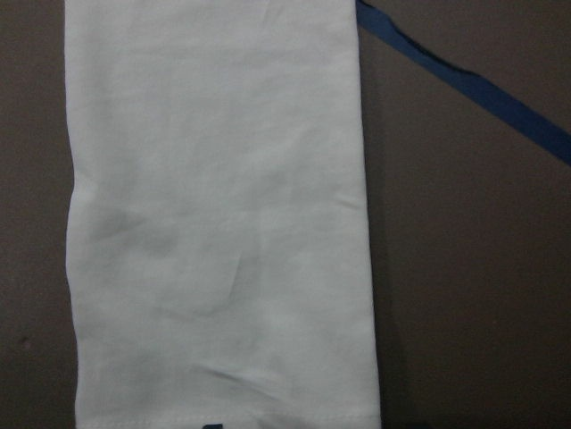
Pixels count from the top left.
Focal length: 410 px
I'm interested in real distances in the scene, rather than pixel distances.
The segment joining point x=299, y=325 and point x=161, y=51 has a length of thirteen centimetres.
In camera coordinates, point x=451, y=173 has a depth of sixteen centimetres.
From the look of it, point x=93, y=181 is seventeen centimetres from the camera.
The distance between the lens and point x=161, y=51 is eighteen centimetres.
